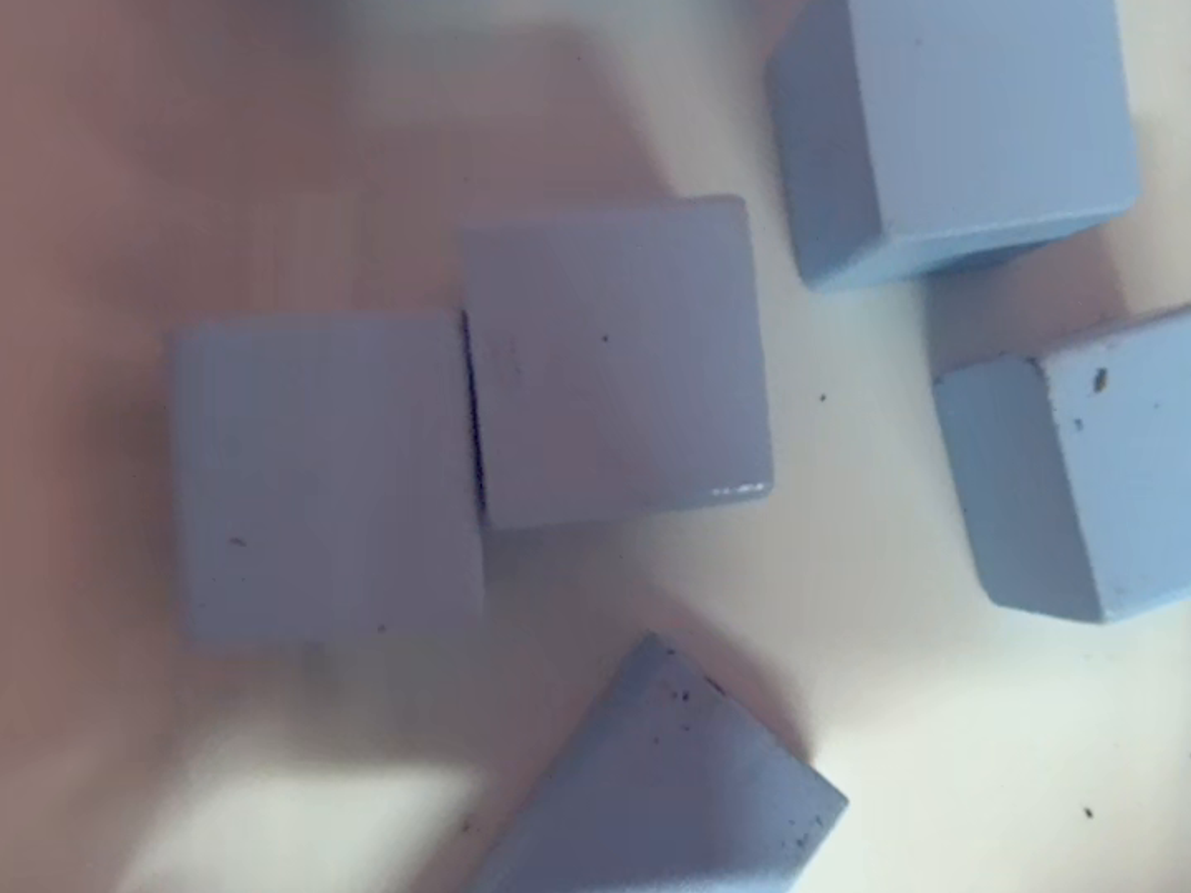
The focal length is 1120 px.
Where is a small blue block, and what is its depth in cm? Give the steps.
Position in the image: (1140, 471)
Edge pixels: (1103, 330), (1177, 598)
Size in the image = √((1177 − 1103)² + (598 − 330)²) = 278 px
True size ≈ 2.9 cm
Depth = focal length × true size / size in the image = 1120 × 2.9 / 278 = 11.7 cm
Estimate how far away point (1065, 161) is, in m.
0.12
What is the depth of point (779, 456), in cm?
14.7
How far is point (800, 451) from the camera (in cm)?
14.7
